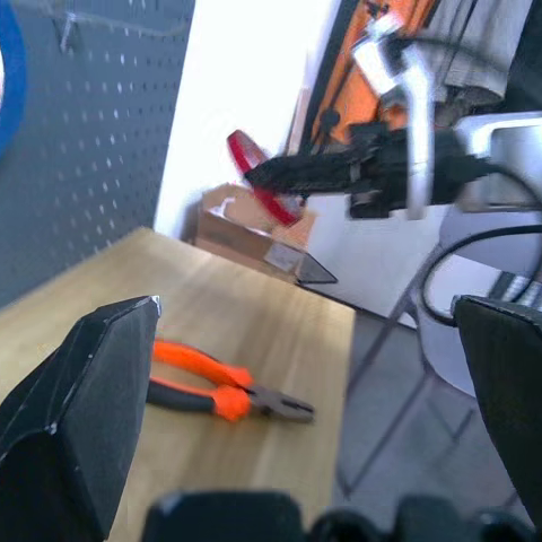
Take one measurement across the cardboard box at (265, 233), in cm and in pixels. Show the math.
Actual size ≈ 26.9 cm
Edge pixels: (200, 210), (306, 249)
Size in the image = √((306 − 200)² + (249 − 210)²) = 113 px
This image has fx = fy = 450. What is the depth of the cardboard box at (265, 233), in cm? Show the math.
Depth = focal length × actual size ÷ size in the image = 450 × 26.9 ÷ 113 = 107.1 cm
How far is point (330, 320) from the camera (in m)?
0.511
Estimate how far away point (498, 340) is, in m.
0.087
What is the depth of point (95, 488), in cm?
6.8
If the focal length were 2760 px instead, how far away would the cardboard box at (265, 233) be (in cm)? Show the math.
Depth = focal length × actual size ÷ size in the image = 2760 × 26.9 ÷ 113 = 657.0 cm
